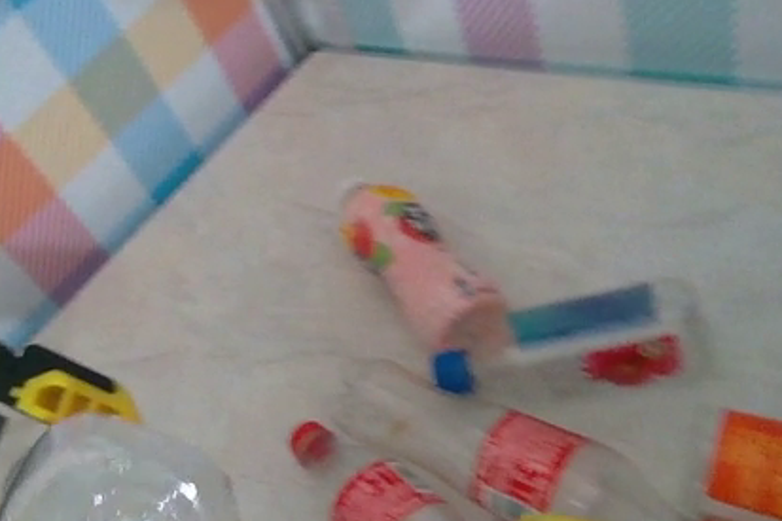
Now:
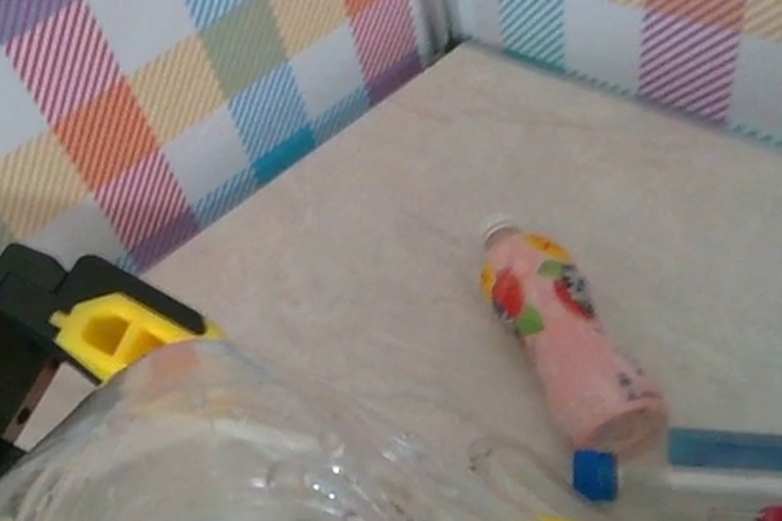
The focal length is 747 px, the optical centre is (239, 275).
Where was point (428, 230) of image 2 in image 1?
[303, 210]
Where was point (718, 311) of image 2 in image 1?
[549, 216]
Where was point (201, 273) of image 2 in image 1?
[111, 298]
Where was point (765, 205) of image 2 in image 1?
[578, 121]
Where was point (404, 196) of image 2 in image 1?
[280, 187]
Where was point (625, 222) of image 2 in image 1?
[466, 163]
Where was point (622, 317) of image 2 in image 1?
[471, 241]
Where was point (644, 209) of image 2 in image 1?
[481, 148]
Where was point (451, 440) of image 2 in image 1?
[340, 380]
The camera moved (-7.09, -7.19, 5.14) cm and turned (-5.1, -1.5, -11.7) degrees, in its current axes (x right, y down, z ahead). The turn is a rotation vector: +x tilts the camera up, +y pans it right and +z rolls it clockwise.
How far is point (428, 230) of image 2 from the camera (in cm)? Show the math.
In image 1: (303, 210)
Lens distortion: small
Without the rotation = (303, 210) rotated by (5.1, 1.5, 11.7) degrees = (342, 159)
Disparity in x = 342 - 428 = -86 px
Pixels from centre = 342 - 239 = 103 px
Depth = (focal length * move right - pixels from centre * move ahead) / disparity = (747 * (-7.09) - 103 * 5.14) / (-86) = (-5296.23 - 529.42) / (-86) = -5825.65 / (-86) = 67.7 cm
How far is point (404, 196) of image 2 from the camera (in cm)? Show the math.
In image 1: (280, 187)
Lens distortion: small
Without the rotation = (280, 187) rotated by (5.1, 1.5, 11.7) degrees = (324, 131)
Disparity in x = 324 - 404 = -80 px
Pixels from centre = 324 - 239 = 85 px
Depth = (focal length * move right - pixels from centre * move ahead) / disparity = (747 * (-7.09) - 85 * 5.14) / (-80) = (-5296.23 - 436.9) / (-80) = -5733.13 / (-80) = 71.7 cm
